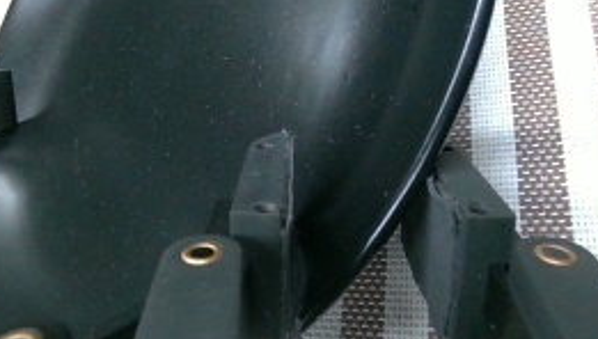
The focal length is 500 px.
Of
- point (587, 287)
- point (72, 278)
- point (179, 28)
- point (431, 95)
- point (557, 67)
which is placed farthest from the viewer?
point (179, 28)

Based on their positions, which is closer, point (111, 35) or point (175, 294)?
point (175, 294)

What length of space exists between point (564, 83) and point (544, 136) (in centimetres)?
1.7

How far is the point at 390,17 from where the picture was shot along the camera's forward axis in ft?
0.343

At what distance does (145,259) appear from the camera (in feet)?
0.481

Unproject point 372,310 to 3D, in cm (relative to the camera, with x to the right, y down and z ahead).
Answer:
(1.9, 3.6, 13.1)

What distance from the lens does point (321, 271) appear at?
85 millimetres

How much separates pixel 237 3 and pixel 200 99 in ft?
0.118

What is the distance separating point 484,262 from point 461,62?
3.1 cm

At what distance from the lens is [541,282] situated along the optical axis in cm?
6.3

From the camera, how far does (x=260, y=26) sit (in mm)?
161

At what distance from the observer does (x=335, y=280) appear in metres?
0.082

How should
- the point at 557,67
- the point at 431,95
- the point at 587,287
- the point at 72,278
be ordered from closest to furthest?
1. the point at 587,287
2. the point at 431,95
3. the point at 557,67
4. the point at 72,278

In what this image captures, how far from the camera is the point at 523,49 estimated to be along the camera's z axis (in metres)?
0.143

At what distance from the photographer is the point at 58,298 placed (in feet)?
0.502

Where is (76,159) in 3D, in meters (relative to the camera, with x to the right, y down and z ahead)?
(-0.081, -0.004, 0.182)

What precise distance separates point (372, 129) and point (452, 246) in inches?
1.21

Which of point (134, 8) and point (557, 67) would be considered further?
point (134, 8)

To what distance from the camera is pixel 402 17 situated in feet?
0.327

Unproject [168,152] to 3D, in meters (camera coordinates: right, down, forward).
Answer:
(-0.043, -0.006, 0.166)

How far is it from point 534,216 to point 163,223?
103 mm

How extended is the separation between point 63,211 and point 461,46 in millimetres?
148

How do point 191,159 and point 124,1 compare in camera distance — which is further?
point 124,1
